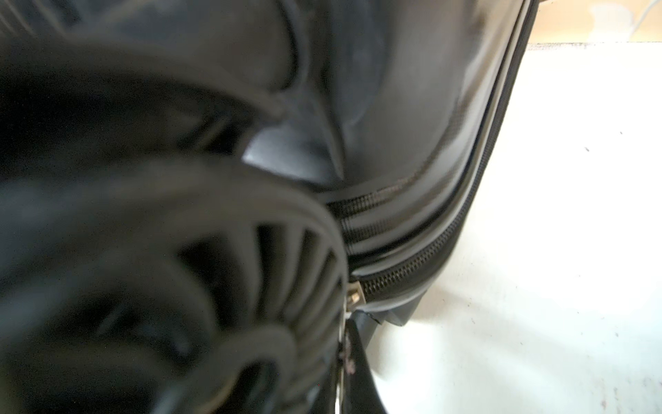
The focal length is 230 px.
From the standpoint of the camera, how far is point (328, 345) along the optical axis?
7.7 cm

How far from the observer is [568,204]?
0.20 meters

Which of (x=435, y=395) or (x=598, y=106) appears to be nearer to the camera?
(x=435, y=395)

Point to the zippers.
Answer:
[411,272]

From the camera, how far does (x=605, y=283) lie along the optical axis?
16.3cm

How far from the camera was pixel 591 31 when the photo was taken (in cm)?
34.4

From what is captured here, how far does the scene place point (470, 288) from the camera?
0.592 feet

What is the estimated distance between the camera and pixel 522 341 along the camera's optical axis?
0.16 m

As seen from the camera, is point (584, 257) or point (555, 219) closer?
point (584, 257)

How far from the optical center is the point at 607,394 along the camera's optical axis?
13.3 cm

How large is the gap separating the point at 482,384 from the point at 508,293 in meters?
0.06

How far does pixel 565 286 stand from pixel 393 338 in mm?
129

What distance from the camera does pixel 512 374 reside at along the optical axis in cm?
14.7

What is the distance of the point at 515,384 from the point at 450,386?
38mm

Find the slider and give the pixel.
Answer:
(354, 293)

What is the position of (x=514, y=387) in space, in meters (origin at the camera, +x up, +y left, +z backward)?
(-0.106, -0.113, -0.143)

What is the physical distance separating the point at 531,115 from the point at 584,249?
6.58 inches

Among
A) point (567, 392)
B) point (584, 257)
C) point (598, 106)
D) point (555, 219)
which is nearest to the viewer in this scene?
point (567, 392)

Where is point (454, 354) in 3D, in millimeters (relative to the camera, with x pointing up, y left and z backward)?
(-96, -84, -160)
